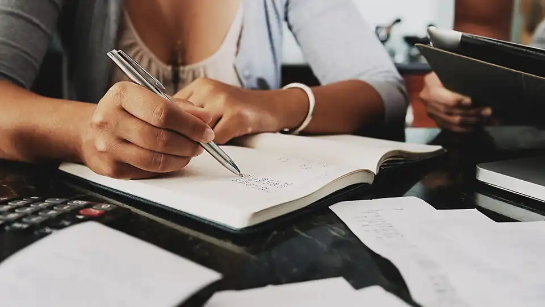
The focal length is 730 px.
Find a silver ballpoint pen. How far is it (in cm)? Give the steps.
Pixel: (159, 89)
Endpoints: (113, 49), (240, 175)
Size in the image = √((240 - 113)² + (175 - 49)²) = 179 px
Actual size ≈ 13.0 cm
Depth = focal length · actual size / size in the image = 730 · 13.0 / 179 = 53.0 cm
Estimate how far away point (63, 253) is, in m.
0.411
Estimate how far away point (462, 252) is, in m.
0.443
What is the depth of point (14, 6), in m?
0.705
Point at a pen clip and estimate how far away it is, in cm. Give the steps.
Pixel: (136, 67)
Endpoints: (112, 50), (165, 88)
Size in the image = √((165 - 112)² + (88 - 50)²) = 65 px
Actual size ≈ 4.8 cm
Depth = focal length · actual size / size in the image = 730 · 4.8 / 65 = 53.9 cm
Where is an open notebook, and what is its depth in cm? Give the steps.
Pixel: (266, 175)
Endpoints: (62, 170), (442, 150)
Size in the image = √((442 - 62)² + (170 - 150)²) = 381 px
Actual size ≈ 27.9 cm
Depth = focal length · actual size / size in the image = 730 · 27.9 / 381 = 53.5 cm
